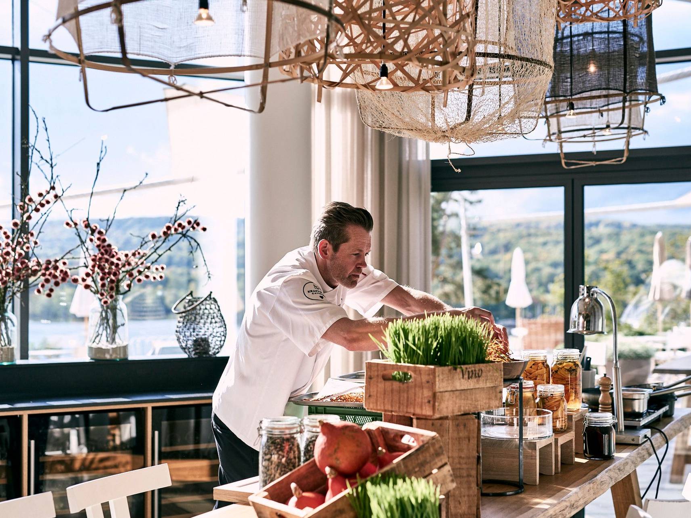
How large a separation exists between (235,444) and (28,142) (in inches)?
92.4

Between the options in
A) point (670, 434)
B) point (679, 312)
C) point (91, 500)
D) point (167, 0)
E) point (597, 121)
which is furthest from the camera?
point (679, 312)

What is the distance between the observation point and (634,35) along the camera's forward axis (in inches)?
108

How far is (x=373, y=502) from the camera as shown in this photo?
3.92 feet

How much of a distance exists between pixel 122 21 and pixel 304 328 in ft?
4.30

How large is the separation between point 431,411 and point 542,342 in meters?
3.25

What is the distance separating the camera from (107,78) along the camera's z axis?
446 cm

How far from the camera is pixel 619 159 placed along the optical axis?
3.52 m

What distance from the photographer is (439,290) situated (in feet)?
15.8

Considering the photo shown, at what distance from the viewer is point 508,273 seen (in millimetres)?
4695

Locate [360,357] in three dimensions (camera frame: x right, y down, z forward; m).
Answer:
(0.09, 0.57, 4.51)

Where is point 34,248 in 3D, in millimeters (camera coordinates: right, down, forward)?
(-1626, -54, 4134)

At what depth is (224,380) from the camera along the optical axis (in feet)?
9.03

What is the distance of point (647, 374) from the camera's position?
14.4 ft

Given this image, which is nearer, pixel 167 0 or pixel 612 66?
pixel 167 0

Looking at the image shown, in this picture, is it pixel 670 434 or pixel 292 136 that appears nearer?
pixel 670 434

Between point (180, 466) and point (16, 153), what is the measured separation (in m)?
1.87

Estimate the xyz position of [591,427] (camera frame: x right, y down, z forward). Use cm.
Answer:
(69, 47, 220)

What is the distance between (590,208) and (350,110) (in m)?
1.49

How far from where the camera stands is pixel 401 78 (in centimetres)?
210

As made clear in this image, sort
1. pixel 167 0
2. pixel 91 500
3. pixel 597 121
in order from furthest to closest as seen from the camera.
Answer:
pixel 597 121
pixel 91 500
pixel 167 0

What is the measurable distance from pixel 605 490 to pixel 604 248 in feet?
8.69

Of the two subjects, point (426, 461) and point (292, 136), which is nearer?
point (426, 461)
